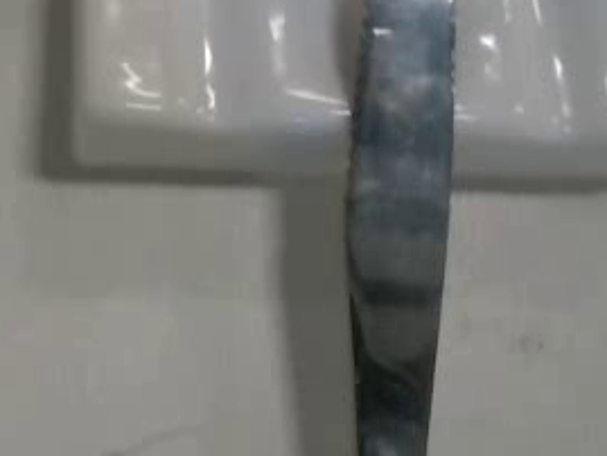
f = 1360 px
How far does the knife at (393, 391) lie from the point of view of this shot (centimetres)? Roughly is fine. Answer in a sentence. The estimated depth of the knife at (393, 391) from the camera is 23 centimetres.
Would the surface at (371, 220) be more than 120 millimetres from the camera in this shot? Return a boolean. True
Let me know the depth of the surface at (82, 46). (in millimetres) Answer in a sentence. From the viewpoint of this photo, the surface at (82, 46) is 221 millimetres away.
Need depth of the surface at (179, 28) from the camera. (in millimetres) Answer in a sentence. From the viewpoint of this photo, the surface at (179, 28) is 225 millimetres away.
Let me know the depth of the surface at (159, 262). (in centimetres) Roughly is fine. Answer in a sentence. Looking through the camera, the surface at (159, 262) is about 23 centimetres away.
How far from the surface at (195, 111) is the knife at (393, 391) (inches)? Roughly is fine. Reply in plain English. Straight-line distance, the knife at (393, 391) to the surface at (195, 111): 2 inches.
